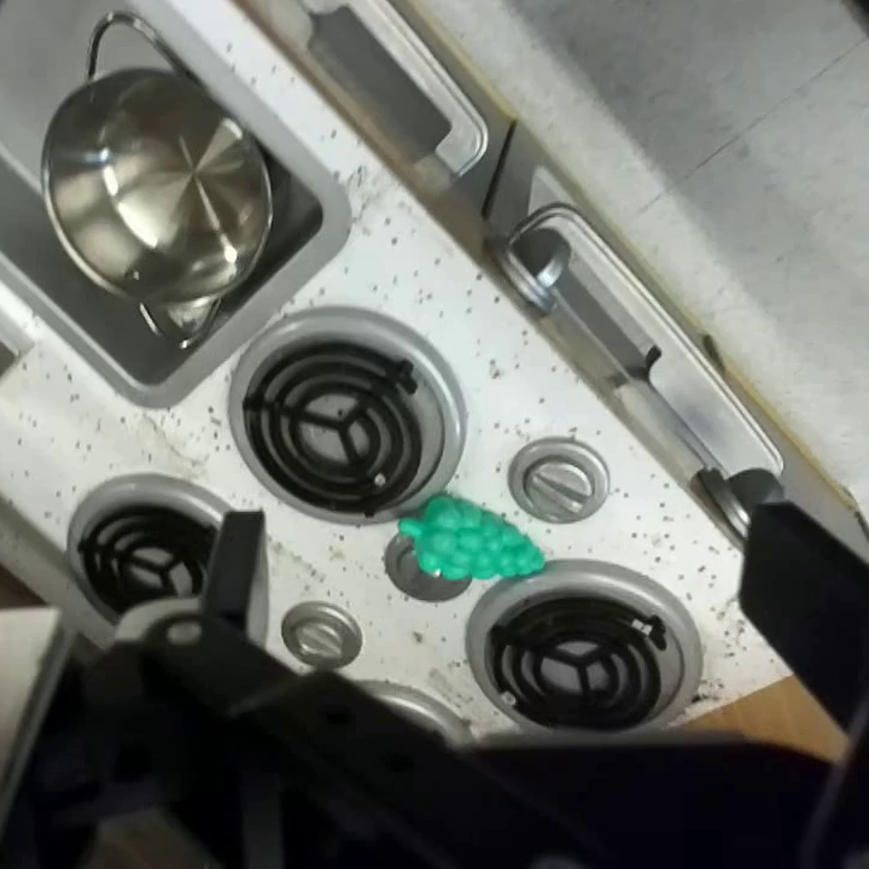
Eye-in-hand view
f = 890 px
[request] Measure the width of the pot at (x=156, y=181) from the image. [millimetres]
[reply] 127 millimeters
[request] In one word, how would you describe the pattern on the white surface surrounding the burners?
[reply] Speckled
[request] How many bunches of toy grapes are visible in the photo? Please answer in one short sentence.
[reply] There is one bunch of toy grapes.
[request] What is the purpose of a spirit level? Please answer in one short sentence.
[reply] A spirit level shows whether a surface is horizontal or vertical.
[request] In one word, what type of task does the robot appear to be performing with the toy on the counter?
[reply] Manipulation
